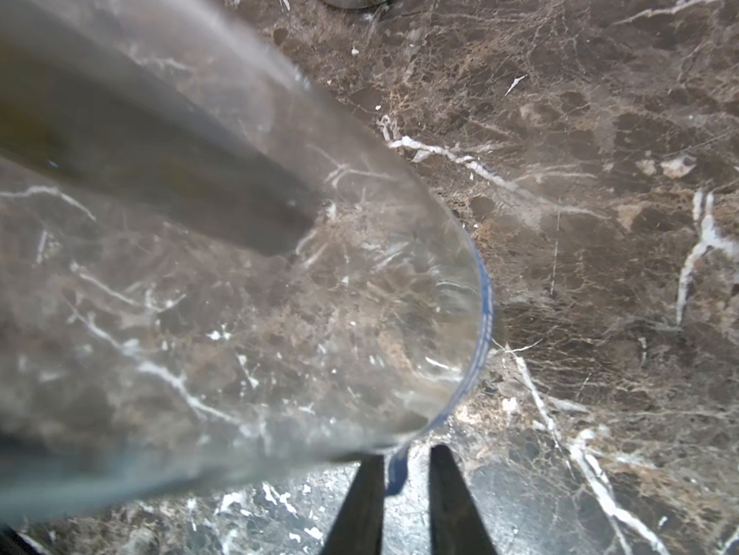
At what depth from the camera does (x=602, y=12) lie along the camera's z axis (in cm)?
19.9

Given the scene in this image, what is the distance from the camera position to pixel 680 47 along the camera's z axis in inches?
6.99

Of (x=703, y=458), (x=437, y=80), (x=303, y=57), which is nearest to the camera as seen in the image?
(x=703, y=458)

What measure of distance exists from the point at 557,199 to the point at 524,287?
0.055m

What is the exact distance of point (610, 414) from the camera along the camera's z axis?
167 mm

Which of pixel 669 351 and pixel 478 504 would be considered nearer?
pixel 669 351

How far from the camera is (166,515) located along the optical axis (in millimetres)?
282

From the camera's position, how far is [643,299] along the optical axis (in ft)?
0.551

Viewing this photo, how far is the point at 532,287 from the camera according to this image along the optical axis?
193 millimetres

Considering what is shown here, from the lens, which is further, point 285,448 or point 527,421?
point 285,448

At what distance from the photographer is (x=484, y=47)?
229mm

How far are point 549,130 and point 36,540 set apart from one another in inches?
21.15

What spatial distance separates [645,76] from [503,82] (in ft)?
0.277

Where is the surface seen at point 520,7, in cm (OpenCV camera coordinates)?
(10.7, -17.8, 22.2)

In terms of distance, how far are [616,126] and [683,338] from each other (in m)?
0.121

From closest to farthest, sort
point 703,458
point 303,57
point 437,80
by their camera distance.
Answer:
point 703,458, point 437,80, point 303,57

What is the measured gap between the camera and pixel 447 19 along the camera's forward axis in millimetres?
245

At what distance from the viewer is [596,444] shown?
6.61 inches

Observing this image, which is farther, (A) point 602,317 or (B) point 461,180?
(B) point 461,180

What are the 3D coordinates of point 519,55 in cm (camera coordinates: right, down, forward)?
(10.4, -14.3, 21.8)

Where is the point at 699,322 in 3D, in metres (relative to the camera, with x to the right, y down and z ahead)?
(0.175, 0.022, 0.156)
